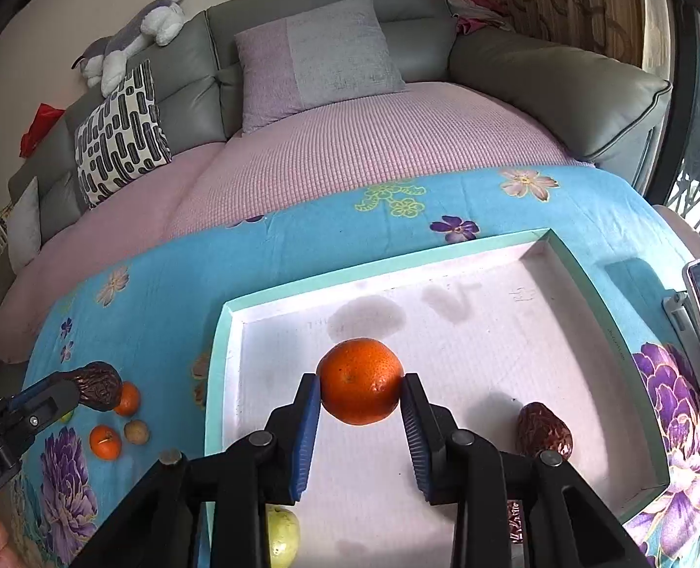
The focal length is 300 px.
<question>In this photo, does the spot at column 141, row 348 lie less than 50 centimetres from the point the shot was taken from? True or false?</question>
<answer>True.</answer>
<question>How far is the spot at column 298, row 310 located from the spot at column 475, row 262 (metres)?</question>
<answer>Roughly 0.156 metres.</answer>
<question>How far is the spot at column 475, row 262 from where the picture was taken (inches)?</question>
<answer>Roughly 9.3 inches.</answer>
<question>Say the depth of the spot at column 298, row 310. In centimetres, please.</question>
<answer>Roughly 25.3 centimetres.</answer>
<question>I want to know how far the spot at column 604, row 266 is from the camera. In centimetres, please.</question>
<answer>Roughly 20.9 centimetres.</answer>
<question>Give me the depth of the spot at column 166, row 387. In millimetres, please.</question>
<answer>Roughly 237 millimetres.</answer>
